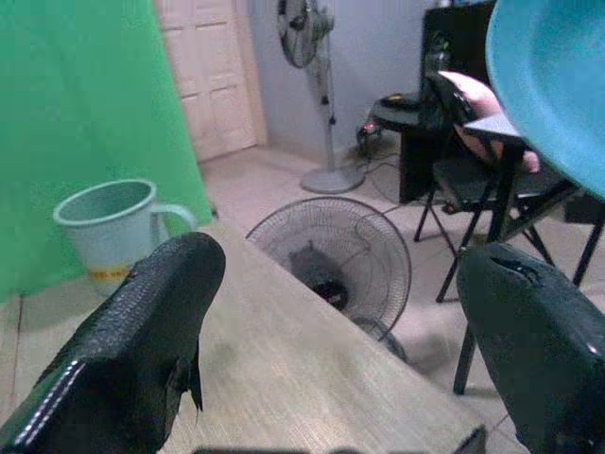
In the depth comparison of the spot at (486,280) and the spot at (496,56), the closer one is the spot at (486,280).
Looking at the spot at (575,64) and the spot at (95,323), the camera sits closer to the spot at (95,323).
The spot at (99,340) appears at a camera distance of 58 millimeters.
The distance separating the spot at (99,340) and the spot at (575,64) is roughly 228 millimeters.
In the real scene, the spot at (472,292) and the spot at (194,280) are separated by 65 millimeters, point to point.
